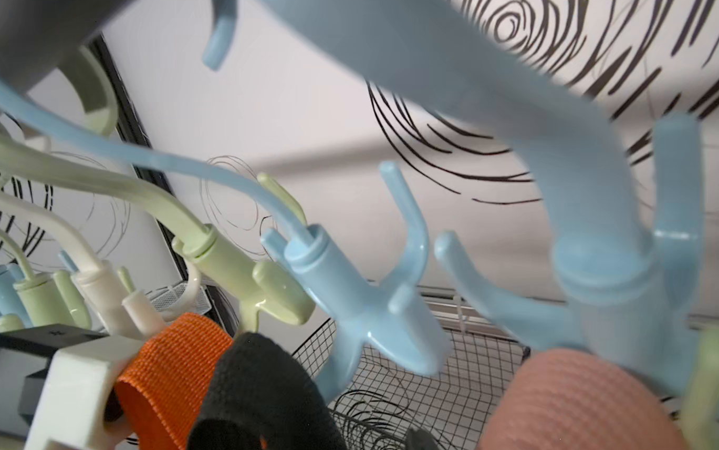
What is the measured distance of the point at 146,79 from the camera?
0.62m

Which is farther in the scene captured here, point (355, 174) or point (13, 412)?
point (355, 174)

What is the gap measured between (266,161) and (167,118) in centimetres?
24.0

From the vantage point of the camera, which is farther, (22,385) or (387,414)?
(387,414)

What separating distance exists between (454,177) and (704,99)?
19.1 centimetres

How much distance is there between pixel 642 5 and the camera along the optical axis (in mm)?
259

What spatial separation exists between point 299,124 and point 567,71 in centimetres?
30.2

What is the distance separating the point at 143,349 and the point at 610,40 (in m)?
0.35

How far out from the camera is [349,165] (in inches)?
17.78

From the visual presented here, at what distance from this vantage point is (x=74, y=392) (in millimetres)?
111

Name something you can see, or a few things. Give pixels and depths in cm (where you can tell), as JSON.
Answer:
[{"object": "salmon strap", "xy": [582, 414]}, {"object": "orange strap", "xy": [179, 365], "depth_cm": 13.5}, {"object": "black strap", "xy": [272, 387]}, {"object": "blue hook", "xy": [371, 311]}]

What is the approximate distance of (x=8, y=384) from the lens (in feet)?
0.37

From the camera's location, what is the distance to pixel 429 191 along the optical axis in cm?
40.5

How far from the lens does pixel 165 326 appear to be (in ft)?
0.49

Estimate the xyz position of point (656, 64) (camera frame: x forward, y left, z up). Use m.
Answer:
(0.266, -0.214, 0.107)

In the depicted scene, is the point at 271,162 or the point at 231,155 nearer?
the point at 271,162

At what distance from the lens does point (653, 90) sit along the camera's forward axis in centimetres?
27.1

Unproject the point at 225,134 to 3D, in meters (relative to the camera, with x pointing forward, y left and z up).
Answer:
(0.562, 0.214, 0.132)
